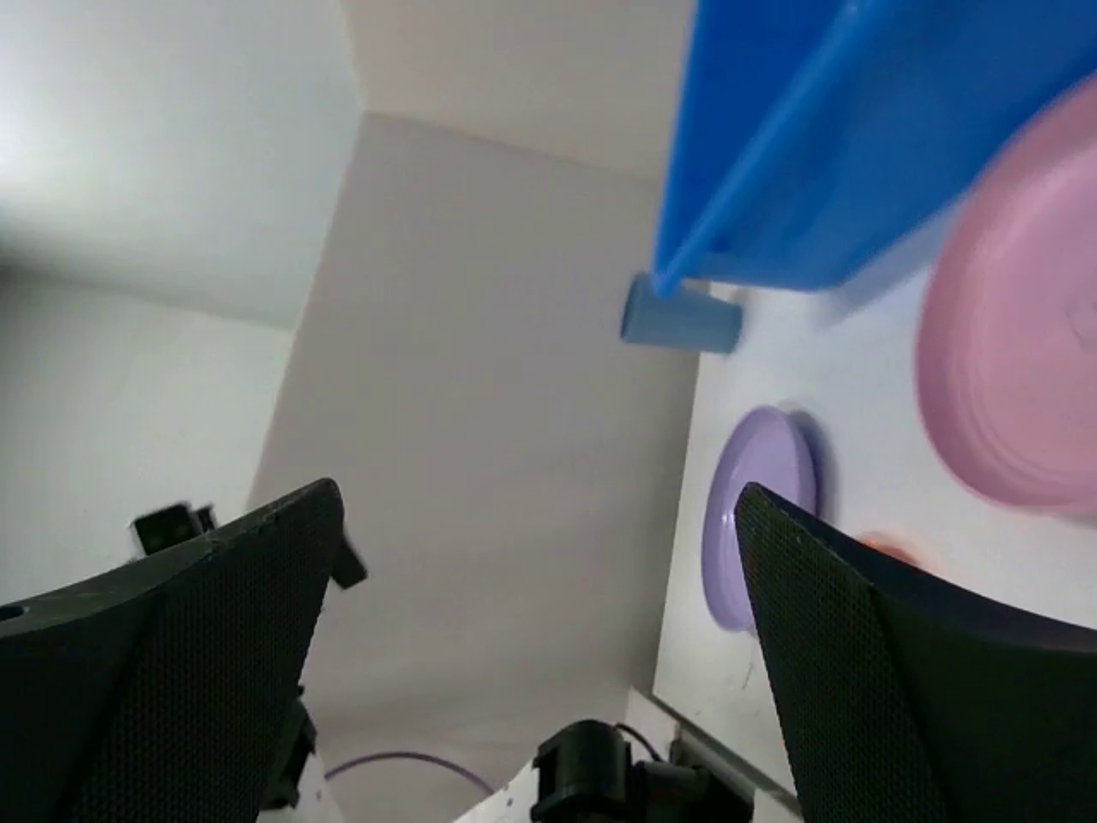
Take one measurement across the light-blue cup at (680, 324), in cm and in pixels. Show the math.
True span ≈ 6.8 cm
Edge pixels: (674, 347), (691, 289)
Span in pixels = √((691 − 674)² + (347 − 289)²) = 60 px
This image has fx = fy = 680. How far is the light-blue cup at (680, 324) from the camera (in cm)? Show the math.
Depth = focal length × true span / span in pixels = 680 × 6.8 / 60 = 77.1 cm
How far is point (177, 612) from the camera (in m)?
0.086
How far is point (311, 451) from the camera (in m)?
0.889
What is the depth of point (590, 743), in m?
0.557
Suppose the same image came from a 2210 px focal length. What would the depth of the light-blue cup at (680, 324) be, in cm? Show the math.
Depth = focal length × true span / span in pixels = 2210 × 6.8 / 60 = 250.5 cm
